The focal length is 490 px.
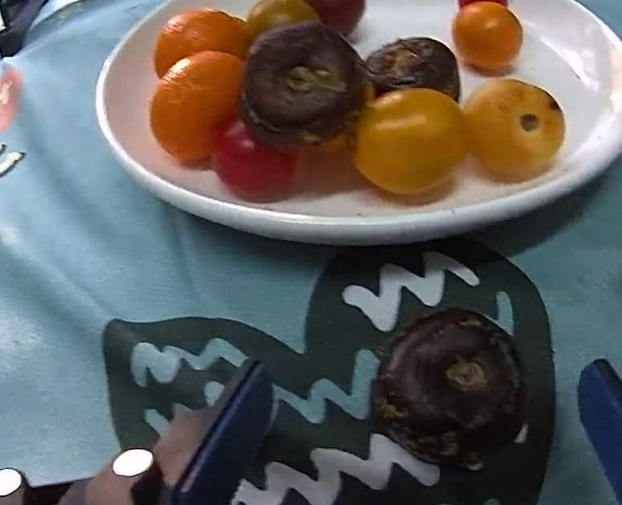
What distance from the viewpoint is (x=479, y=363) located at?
0.400ft

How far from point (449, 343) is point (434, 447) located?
0.092 feet

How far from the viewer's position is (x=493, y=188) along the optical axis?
6.70 inches

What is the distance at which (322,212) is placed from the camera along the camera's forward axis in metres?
0.17

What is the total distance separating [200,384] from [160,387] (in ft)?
0.05

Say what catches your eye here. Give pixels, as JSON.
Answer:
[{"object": "dark water chestnut", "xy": [450, 387]}]

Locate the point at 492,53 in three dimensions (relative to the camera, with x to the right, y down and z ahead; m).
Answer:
(0.085, -0.097, 0.213)

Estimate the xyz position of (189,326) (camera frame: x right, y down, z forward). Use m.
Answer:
(-0.041, 0.024, 0.159)

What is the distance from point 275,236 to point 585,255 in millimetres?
108

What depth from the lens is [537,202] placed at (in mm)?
132

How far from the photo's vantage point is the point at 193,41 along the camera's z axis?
198mm

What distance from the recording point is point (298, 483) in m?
0.13

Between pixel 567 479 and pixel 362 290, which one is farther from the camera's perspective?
pixel 362 290

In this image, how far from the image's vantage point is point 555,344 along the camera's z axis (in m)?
0.14

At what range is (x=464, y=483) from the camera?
0.386ft

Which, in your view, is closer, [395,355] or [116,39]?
[395,355]

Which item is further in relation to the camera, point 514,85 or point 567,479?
point 514,85

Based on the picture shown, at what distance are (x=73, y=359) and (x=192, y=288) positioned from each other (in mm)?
51
